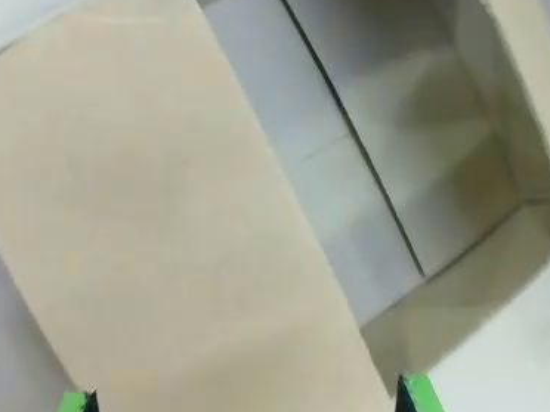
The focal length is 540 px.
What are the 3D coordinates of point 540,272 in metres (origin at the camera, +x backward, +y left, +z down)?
(-0.316, -0.171, 0.040)

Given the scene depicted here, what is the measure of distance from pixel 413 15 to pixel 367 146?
0.390 feet

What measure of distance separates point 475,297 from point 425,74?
17.5 cm

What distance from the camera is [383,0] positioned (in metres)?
0.392

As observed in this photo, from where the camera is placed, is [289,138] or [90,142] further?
[289,138]

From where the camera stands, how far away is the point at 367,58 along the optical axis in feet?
1.263

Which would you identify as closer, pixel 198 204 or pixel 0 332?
pixel 198 204

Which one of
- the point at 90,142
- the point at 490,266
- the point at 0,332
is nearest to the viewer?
the point at 90,142

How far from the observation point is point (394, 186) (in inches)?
15.31

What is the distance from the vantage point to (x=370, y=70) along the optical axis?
385 mm

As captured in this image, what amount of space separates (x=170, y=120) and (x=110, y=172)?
0.108ft

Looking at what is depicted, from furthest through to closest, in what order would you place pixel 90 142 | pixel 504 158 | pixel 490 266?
pixel 504 158 > pixel 490 266 > pixel 90 142

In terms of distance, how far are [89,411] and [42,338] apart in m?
0.215

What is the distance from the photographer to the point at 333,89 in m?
0.376

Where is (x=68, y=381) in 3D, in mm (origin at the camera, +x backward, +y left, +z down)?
(-314, 131, 113)

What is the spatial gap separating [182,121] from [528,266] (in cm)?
24.9

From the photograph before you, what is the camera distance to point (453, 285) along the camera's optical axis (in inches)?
14.47

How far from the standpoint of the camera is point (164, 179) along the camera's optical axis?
212 millimetres

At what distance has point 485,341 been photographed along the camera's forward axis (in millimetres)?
298

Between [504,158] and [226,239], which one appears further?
[504,158]

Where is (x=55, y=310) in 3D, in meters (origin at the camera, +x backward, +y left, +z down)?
(-0.218, 0.095, 0.046)

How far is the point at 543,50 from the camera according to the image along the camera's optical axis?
262mm

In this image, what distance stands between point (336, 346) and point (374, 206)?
0.597 ft
